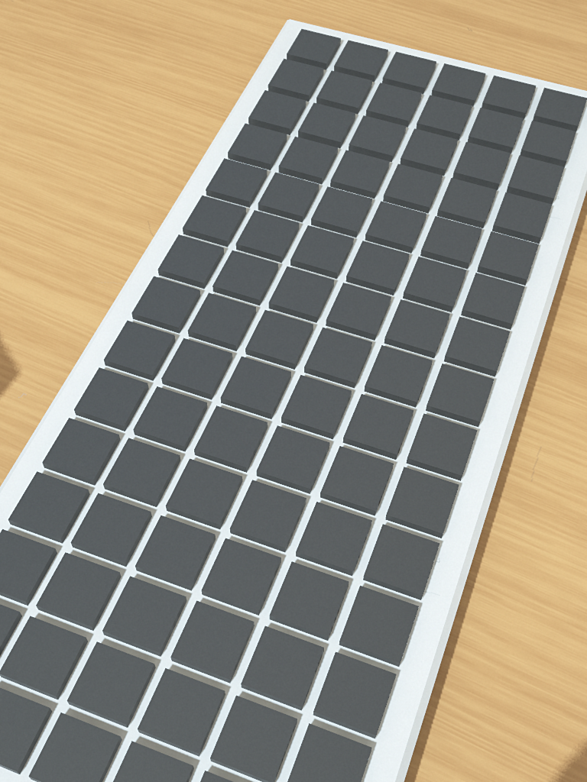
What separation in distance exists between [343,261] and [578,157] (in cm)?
9.8

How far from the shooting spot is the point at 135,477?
0.933 ft

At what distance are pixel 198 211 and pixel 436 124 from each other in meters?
0.09

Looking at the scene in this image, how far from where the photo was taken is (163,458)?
0.29 metres

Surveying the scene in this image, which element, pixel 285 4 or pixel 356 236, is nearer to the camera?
pixel 356 236

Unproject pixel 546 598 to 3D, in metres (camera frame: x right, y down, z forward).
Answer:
(0.070, 0.057, 0.283)

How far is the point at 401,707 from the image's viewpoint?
9.92 inches

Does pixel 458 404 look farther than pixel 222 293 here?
No

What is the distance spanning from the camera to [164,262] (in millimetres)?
328

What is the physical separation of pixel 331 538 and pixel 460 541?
0.04 m

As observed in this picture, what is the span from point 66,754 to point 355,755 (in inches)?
2.69

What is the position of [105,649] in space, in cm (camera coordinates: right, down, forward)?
(-4.7, 6.5, 25.7)

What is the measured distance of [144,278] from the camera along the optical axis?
32.8 centimetres

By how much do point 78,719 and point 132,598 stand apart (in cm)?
3.3

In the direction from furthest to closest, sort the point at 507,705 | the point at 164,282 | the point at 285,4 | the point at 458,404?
the point at 285,4 → the point at 164,282 → the point at 458,404 → the point at 507,705

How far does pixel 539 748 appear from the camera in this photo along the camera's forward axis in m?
0.26

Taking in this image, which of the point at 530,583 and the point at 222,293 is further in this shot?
the point at 222,293

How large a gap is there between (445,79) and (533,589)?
0.20 meters

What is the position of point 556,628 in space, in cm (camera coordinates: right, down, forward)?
(7.1, 6.4, 27.8)

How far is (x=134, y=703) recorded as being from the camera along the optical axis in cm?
24.9

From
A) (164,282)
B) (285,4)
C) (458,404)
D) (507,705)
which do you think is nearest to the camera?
(507,705)

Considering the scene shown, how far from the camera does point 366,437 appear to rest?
29.2 centimetres

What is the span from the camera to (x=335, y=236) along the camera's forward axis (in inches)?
13.18
